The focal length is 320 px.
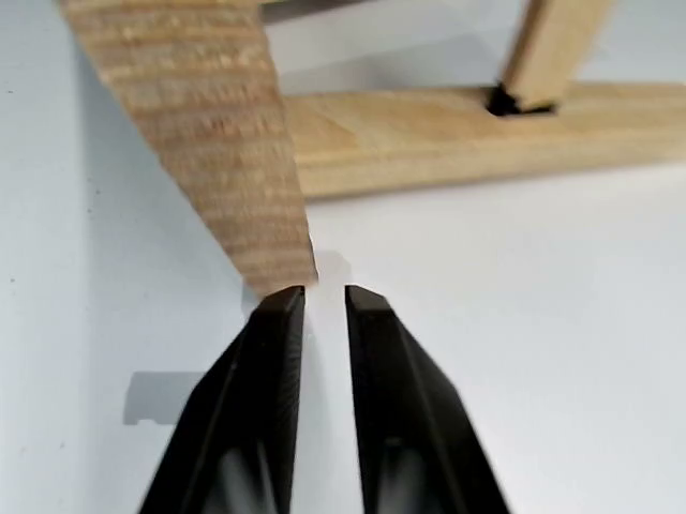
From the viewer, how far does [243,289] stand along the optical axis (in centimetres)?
12.3

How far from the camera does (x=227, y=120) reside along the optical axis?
0.208 feet

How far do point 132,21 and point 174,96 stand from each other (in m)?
0.012

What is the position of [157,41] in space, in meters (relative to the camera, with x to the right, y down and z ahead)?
(-0.028, -0.038, 0.052)

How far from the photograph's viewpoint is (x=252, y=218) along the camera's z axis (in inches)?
3.27

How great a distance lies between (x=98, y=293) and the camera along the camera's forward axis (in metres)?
0.124

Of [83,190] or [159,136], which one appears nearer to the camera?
[159,136]

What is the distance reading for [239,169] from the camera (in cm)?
7.2

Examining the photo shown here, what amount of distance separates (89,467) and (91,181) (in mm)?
118

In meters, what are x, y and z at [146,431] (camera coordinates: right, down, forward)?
(-0.060, 0.050, 0.105)

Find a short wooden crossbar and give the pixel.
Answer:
[552,44]

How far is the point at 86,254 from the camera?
131 mm

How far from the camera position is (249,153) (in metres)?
0.069

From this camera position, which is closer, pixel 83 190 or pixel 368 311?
pixel 368 311

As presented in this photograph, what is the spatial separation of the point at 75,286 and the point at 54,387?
0.037 meters

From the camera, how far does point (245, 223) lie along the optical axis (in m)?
0.084

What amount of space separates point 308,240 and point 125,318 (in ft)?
0.251

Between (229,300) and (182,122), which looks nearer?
(182,122)
